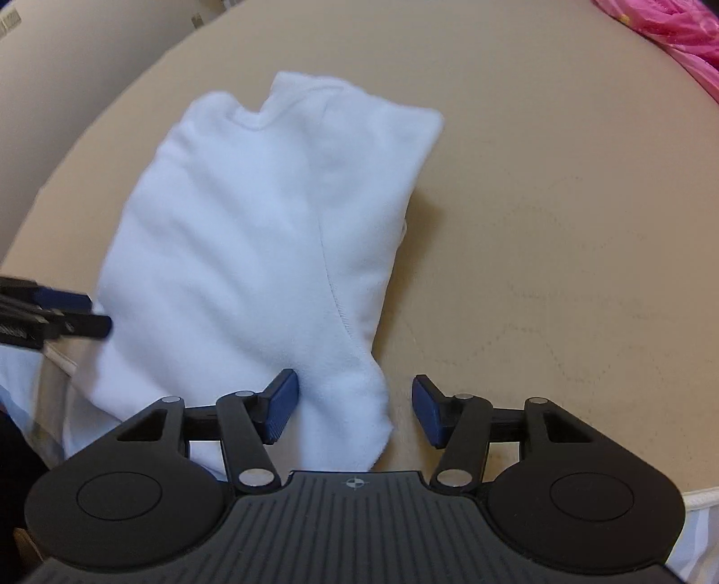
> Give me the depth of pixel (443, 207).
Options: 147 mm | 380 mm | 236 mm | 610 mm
236 mm
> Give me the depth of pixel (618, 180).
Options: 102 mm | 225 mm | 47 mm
225 mm
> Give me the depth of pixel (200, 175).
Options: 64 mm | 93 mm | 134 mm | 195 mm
195 mm
